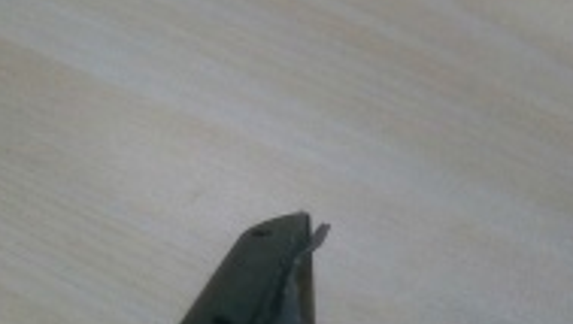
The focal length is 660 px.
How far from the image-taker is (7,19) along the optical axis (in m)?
0.202

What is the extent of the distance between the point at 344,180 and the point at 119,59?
0.072 m

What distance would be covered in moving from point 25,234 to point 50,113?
34mm

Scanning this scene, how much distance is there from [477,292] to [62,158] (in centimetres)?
10.7

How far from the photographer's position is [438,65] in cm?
16.7

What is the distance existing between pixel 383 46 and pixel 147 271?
0.265ft

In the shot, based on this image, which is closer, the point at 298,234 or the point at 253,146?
the point at 298,234

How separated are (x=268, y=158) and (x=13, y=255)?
6.3 centimetres

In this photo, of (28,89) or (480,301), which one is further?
(28,89)

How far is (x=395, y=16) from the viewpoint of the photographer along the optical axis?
6.97 inches

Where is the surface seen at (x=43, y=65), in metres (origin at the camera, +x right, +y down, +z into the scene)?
(-0.063, -0.025, 0.192)

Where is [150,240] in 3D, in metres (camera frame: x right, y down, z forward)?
(-0.031, 0.019, 0.161)

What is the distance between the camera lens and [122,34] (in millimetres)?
192

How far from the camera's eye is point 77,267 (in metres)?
0.161

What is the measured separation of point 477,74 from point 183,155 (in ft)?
0.250

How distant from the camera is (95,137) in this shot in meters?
0.178

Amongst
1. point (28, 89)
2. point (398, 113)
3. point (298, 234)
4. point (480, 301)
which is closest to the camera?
point (298, 234)

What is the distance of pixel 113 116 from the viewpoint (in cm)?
18.0

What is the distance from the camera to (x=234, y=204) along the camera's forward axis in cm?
16.1

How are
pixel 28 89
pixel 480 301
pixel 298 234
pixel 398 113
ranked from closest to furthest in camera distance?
pixel 298 234
pixel 480 301
pixel 398 113
pixel 28 89

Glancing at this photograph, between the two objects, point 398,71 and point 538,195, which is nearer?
point 538,195

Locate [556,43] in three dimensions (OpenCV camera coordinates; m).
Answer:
(0.069, -0.031, 0.163)

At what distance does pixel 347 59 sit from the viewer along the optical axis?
0.174 metres
